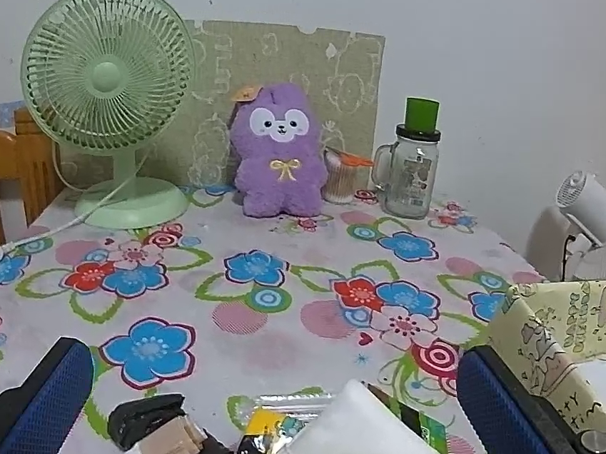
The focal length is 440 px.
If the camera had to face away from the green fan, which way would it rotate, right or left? Right.
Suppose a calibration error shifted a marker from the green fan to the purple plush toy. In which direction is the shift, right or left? Right.
